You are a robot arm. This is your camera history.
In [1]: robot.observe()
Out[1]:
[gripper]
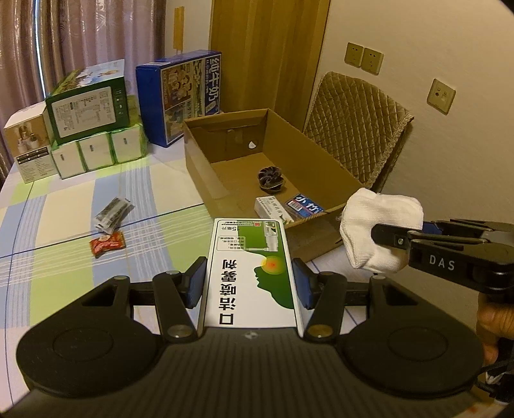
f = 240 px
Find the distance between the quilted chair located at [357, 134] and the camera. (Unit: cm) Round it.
79 centimeters
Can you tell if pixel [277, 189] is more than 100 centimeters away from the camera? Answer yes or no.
no
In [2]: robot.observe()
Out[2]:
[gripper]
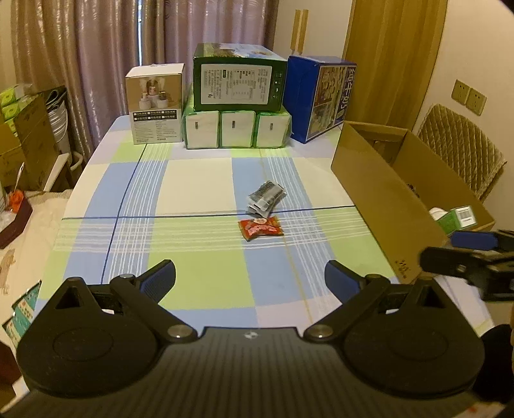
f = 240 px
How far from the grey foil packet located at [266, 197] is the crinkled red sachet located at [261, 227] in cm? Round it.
6 centimeters
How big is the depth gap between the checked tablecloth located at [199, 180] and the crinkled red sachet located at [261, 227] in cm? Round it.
9 centimeters
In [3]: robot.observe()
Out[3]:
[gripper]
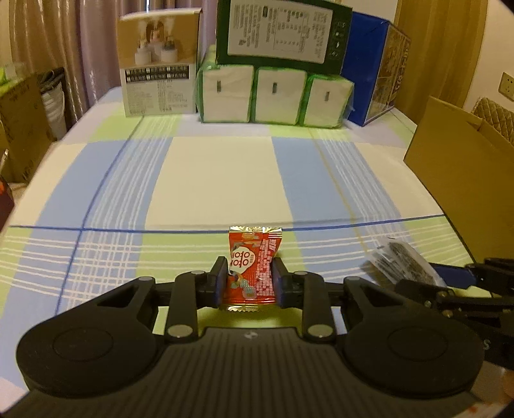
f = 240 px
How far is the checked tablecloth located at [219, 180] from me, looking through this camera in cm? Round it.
27 centimeters
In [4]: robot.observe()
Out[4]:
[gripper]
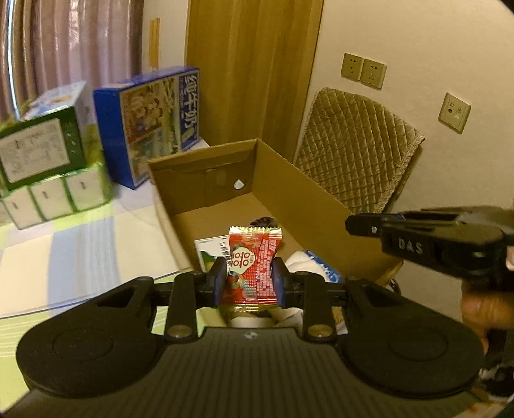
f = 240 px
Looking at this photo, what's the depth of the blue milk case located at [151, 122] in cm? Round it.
47 centimeters
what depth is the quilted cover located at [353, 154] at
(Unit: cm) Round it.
72 centimeters
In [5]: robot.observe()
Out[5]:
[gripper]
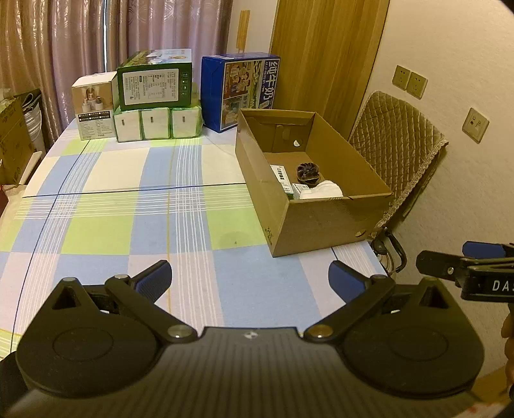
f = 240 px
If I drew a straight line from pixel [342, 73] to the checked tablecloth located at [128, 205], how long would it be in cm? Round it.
95 centimeters
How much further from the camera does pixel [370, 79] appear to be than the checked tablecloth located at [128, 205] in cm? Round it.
46 centimeters
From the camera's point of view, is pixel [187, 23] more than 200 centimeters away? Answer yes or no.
no
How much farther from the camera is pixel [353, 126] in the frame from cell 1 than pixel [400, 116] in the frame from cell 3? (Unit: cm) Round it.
27 centimeters
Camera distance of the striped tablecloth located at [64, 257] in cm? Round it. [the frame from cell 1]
34 centimeters
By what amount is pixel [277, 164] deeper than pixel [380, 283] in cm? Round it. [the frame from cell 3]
11 centimeters
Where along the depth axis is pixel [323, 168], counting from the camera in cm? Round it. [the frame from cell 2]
55 centimeters
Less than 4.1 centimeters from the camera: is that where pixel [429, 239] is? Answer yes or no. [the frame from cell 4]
no
